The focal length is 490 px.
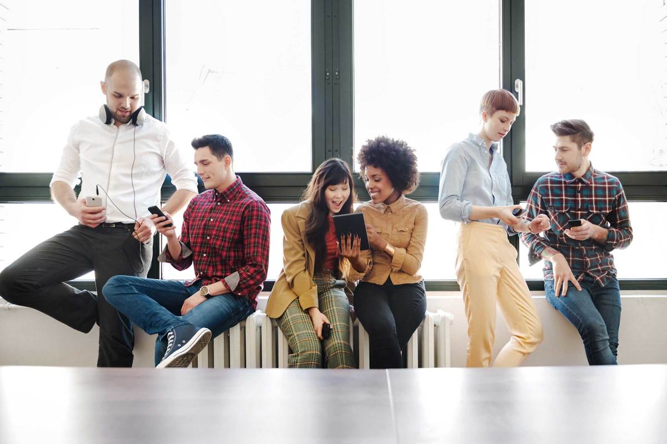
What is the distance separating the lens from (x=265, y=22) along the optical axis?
107 inches

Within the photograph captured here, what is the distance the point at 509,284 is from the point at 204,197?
150 centimetres

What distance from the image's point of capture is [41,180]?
2.71 metres

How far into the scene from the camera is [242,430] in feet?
1.69

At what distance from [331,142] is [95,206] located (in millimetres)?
1227

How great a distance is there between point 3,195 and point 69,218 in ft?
1.17

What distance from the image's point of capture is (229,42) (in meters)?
2.71

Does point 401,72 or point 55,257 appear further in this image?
point 401,72

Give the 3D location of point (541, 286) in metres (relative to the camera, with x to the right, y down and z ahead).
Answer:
(1.15, 0.36, 2.71)

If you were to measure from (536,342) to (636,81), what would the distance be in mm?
1580

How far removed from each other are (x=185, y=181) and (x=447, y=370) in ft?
6.61

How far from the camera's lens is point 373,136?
273 centimetres

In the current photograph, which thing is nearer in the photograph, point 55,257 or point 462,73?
point 55,257

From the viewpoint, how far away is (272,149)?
2.74m

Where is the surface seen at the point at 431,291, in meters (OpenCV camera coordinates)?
(0.54, 0.38, 2.71)

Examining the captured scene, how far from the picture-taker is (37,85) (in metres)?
2.75

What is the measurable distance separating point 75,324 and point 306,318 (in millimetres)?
1150

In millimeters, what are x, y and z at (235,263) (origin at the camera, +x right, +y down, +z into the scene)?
(-446, 191, 2242)

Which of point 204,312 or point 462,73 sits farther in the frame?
point 462,73

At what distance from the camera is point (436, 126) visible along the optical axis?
108 inches

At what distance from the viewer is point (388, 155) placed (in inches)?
92.9
